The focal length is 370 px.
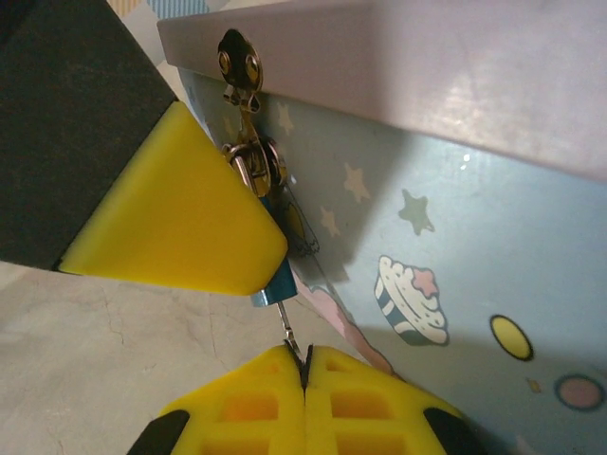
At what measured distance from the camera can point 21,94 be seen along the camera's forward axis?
0.062m

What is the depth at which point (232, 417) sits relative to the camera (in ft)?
0.237

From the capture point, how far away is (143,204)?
6.7cm

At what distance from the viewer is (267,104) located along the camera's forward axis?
0.082 m

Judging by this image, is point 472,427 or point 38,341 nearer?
point 472,427

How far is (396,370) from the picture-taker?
0.078m

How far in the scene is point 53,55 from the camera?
0.205 feet

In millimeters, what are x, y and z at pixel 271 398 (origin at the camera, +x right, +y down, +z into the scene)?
(-5, 32, 71)

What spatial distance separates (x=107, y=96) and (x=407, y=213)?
5.6 cm

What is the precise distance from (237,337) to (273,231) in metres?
0.141

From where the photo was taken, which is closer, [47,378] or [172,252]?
[172,252]

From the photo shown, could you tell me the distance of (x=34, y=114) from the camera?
63 millimetres

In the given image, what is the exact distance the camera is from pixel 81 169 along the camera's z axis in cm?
6.6

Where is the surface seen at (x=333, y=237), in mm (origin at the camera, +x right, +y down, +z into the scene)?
(7, 2, 79)

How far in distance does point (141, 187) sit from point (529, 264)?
6.1 centimetres

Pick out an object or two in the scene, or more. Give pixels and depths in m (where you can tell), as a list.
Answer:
- light-blue cartoon tin (455,238): 0.048 m
- small teal padlock (276,282): 0.099 m
- thin silvery key (286,327)

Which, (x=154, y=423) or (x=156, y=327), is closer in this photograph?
(x=154, y=423)

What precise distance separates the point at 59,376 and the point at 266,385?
273mm
